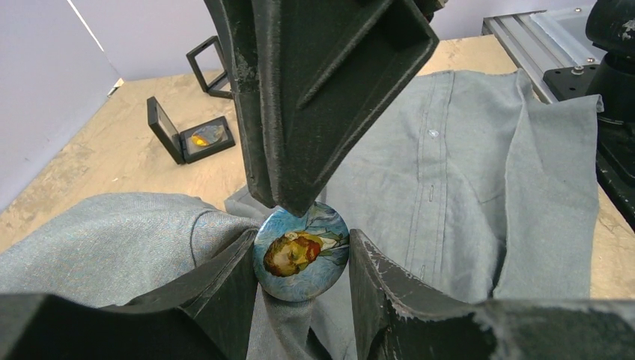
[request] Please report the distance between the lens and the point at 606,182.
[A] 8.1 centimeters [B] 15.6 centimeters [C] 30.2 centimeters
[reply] C
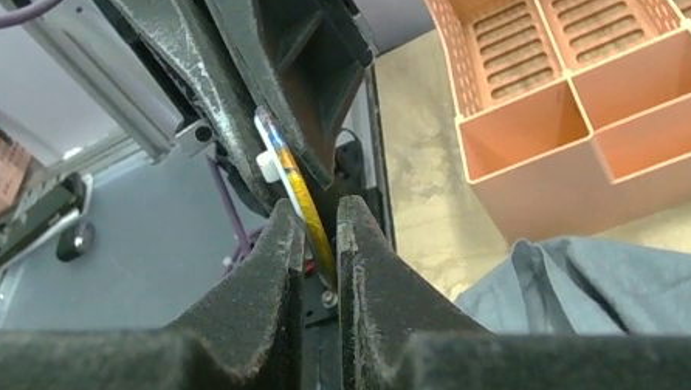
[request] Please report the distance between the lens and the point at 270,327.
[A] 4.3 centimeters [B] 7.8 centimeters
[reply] B
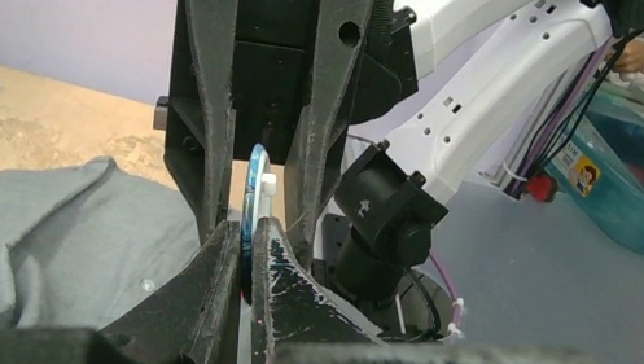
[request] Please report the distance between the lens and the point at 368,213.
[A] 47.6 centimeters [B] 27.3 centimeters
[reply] A
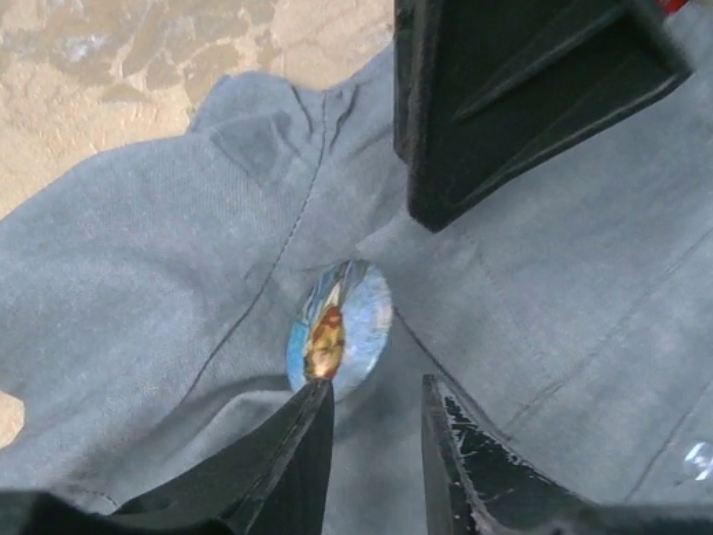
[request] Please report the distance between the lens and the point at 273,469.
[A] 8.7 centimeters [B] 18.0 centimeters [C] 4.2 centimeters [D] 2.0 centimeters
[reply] A
